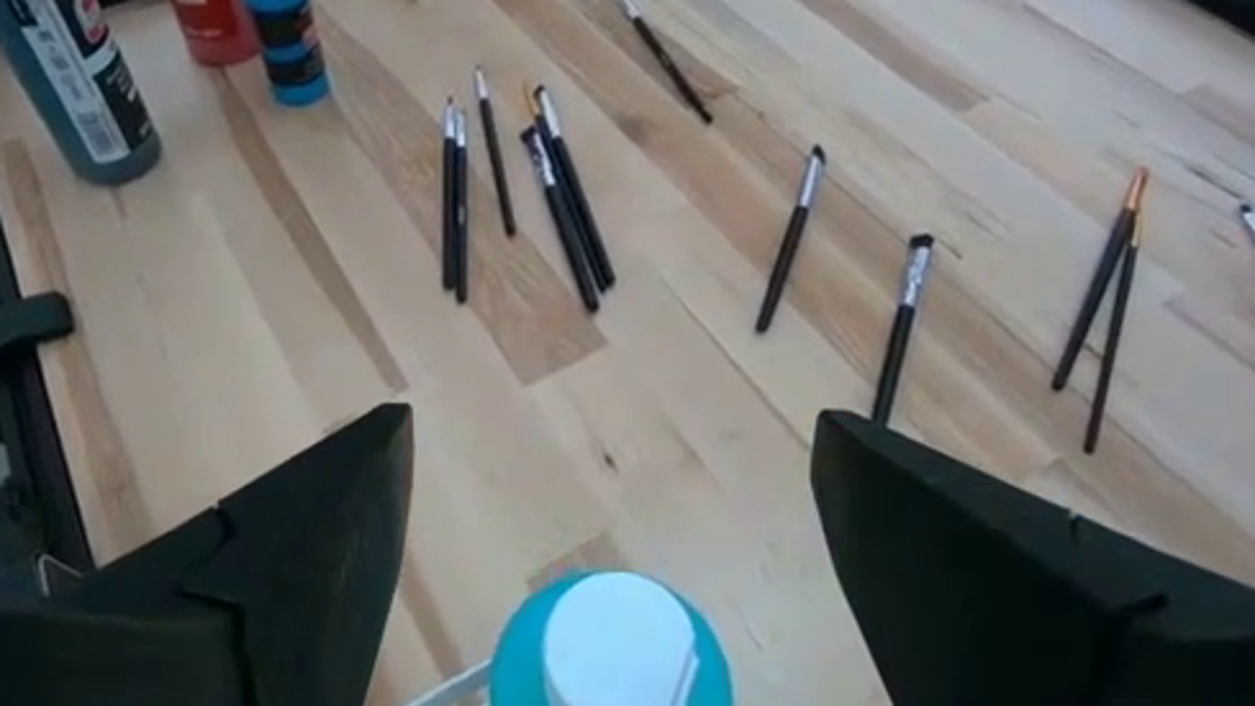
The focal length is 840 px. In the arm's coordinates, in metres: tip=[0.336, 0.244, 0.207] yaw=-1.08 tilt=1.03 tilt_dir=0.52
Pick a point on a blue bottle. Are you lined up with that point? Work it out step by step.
Blue bottle: at (612, 655)
Going straight down, the gripper lands at: (607, 589)
Error right in the image ~ 0.001 m
Error up in the image ~ -0.012 m
Image right, in the arm's axes = (cos(yaw), sin(yaw)) = (cos(-1.08), sin(-1.08)) = (0.471, -0.882)
Image up, in the arm's axes = (-sin(yaw), cos(yaw)) = (0.882, 0.471)
Move = error right * image right + error up * image up = 0.001 * (0.471, -0.882) + (-0.012) * (0.882, 0.471) = (-0.010, -0.007) m
New position = tip + move = (0.336, 0.244) + (-0.010, -0.007) = (0.326, 0.237) m
Length of the move = sqrt((-0.010)**2 + (-0.007)**2) = 0.012 m
Lined up (within 0.02 m)? 0.012 < 0.02, so yes
